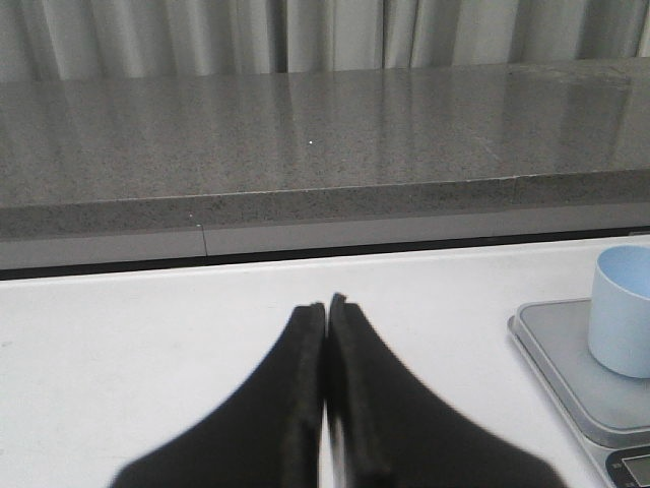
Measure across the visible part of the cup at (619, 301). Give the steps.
Physical size ≈ 9.8 cm
Opposite edges: (619, 246), (619, 372)
Apparent size = 372 - 246 = 126 px
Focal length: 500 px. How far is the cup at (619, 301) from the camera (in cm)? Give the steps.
Depth = focal length · physical size / apparent size = 500 · 9.8 / 126 = 38.9 cm
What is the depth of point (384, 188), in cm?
57.8
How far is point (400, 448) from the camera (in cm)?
6.4
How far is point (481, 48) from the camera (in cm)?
114.8
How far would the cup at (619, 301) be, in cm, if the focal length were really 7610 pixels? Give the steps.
Depth = focal length · physical size / apparent size = 7610 · 9.8 / 126 = 591.9 cm
